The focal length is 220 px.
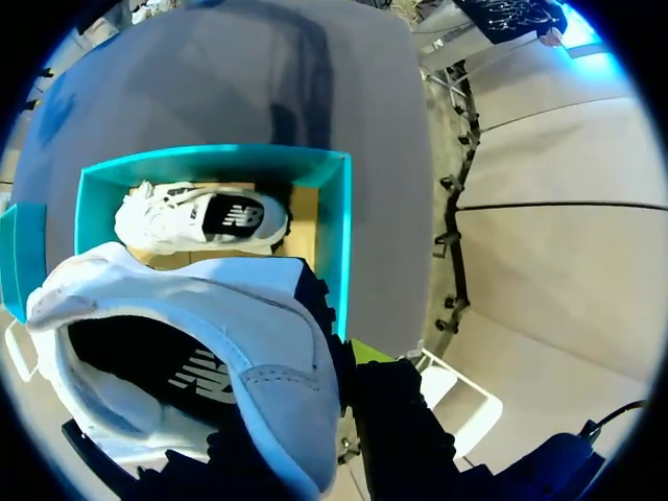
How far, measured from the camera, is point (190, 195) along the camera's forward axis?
0.212 metres

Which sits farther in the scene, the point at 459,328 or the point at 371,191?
the point at 459,328

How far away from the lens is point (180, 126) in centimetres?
27.7

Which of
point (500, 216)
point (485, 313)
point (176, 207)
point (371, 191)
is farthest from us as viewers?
point (485, 313)

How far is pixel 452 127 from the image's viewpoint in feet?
4.299

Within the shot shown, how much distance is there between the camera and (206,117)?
28.9cm

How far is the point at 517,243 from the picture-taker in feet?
2.674

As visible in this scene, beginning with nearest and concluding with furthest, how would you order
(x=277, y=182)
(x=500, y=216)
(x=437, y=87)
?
(x=277, y=182), (x=500, y=216), (x=437, y=87)

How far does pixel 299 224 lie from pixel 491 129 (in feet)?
5.789

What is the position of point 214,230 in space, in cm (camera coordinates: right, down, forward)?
(-16.6, -3.6, 27.8)

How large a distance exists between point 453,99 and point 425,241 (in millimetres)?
1751

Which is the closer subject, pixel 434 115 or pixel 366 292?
pixel 366 292

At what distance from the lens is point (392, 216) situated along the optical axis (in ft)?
1.292

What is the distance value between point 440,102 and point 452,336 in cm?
179.1

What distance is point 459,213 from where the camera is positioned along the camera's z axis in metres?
1.185

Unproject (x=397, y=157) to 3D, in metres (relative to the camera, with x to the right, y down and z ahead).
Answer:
(0.126, -0.192, 0.386)

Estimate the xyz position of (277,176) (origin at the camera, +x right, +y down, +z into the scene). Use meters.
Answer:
(-0.078, -0.112, 0.292)

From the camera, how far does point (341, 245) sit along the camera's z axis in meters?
0.228

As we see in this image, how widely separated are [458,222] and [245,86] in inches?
52.39

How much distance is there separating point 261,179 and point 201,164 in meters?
0.098

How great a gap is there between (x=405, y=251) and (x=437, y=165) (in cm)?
121.0

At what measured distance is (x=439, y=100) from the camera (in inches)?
49.90
